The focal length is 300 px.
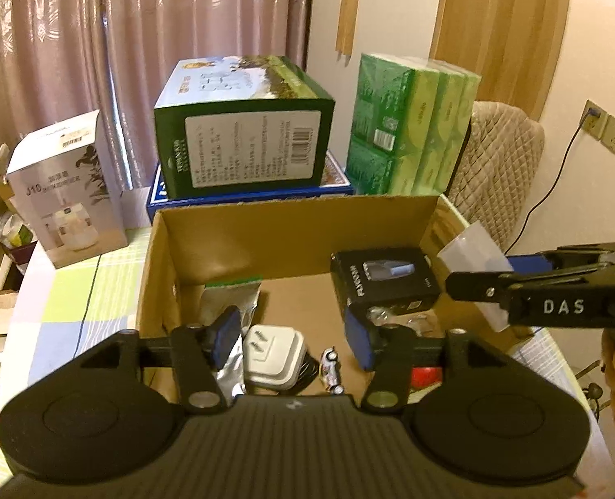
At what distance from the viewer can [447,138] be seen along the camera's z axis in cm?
46.9

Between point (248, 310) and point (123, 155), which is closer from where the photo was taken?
point (248, 310)

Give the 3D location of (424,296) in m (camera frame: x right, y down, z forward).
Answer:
(0.146, 0.059, 0.358)

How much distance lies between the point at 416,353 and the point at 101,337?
365mm

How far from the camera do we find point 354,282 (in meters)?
0.357

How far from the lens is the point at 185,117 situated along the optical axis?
28.3 cm

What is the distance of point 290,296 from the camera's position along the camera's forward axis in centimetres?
38.5

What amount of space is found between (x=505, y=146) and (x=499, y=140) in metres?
0.036

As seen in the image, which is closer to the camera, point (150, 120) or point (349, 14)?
point (349, 14)

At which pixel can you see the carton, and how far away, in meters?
(285, 229), 0.340 meters

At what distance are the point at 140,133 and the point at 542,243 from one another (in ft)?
5.428

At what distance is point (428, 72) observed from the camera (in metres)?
0.339

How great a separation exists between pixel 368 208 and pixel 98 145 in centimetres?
34.6

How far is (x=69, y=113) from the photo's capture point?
3.138 feet

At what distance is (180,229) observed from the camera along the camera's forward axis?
304mm

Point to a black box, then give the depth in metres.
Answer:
(383,280), 0.362 metres

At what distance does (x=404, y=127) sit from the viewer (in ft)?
1.248

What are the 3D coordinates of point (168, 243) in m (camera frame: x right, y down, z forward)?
(-0.148, -0.006, 0.302)

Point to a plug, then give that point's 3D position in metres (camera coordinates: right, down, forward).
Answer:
[275, 361], at (-0.030, 0.108, 0.279)

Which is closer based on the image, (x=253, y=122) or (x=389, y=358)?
(x=389, y=358)

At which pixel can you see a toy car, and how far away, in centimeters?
[331,369], 29.8 centimeters

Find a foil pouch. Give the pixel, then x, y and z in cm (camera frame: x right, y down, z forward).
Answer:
(222,296), at (-9.9, 5.5, 34.5)
